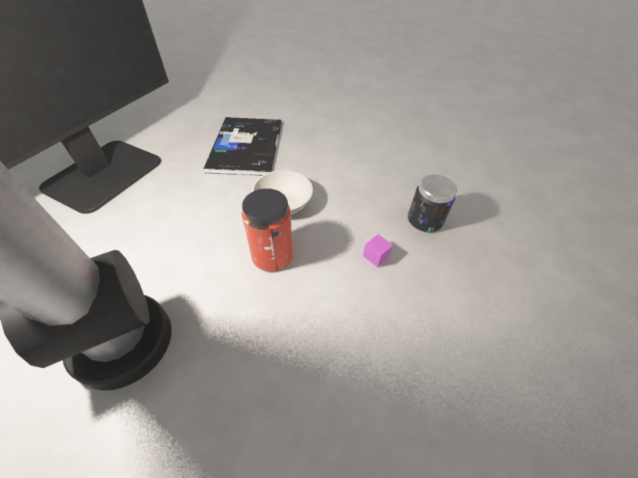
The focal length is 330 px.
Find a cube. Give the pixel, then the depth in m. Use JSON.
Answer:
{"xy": [377, 250], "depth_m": 0.597}

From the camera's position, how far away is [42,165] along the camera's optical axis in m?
0.787

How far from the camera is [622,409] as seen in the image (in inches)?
18.52

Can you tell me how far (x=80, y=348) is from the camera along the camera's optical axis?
396mm

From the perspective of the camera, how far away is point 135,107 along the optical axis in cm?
96.7

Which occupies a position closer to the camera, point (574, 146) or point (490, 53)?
point (574, 146)

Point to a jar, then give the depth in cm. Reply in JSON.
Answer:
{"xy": [431, 202], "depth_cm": 61.6}

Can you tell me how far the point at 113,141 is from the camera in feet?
2.752

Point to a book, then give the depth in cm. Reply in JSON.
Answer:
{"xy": [244, 146], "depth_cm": 83.0}

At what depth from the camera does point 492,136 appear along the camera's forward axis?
912 millimetres

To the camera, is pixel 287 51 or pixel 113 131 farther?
pixel 287 51

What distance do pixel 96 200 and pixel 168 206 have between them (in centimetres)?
15.3

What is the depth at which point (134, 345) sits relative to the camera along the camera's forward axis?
475mm

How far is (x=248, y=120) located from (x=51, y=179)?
48.3 centimetres

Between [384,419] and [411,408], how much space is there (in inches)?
1.69

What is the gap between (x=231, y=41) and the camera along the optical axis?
1.301 m

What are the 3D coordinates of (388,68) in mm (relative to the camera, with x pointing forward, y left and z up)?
(1180, -251, 616)

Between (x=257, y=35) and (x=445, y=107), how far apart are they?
2.781 feet

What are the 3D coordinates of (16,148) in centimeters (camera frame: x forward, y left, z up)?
(59.5, 55.0, 16.4)

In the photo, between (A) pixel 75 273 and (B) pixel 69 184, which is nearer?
(A) pixel 75 273
